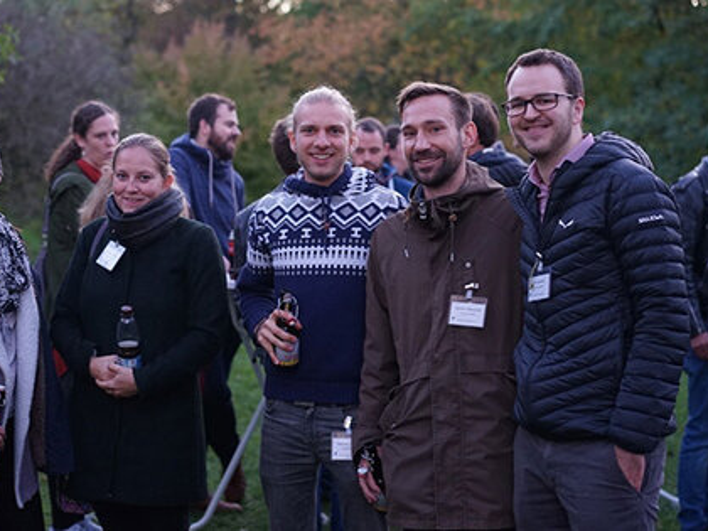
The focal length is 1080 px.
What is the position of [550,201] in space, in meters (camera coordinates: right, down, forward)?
(0.65, -0.21, 3.62)

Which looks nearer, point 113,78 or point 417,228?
point 417,228

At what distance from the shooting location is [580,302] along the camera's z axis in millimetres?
3486

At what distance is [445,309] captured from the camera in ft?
12.3

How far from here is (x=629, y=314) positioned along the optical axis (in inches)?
137

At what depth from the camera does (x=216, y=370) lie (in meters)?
6.86

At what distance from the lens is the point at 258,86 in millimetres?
27373

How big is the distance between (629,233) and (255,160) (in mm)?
22081

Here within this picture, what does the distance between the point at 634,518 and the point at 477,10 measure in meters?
18.5

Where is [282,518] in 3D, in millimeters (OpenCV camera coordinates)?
(-286, 1010, 4321)

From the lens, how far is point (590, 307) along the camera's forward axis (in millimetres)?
3474

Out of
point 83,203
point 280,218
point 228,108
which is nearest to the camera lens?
point 280,218

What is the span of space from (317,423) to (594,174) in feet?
4.75

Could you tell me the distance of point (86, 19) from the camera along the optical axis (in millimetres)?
26688

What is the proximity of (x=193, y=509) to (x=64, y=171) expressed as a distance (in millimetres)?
2306

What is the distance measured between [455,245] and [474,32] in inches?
691

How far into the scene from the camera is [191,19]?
40074 millimetres

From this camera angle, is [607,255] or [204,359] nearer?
[607,255]

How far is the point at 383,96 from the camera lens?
27930 mm

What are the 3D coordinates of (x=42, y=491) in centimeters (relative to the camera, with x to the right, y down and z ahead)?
(-209, 152, 722)

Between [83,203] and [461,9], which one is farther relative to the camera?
[461,9]

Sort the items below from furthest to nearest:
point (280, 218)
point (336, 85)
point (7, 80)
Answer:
point (336, 85)
point (7, 80)
point (280, 218)

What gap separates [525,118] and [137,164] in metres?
1.78
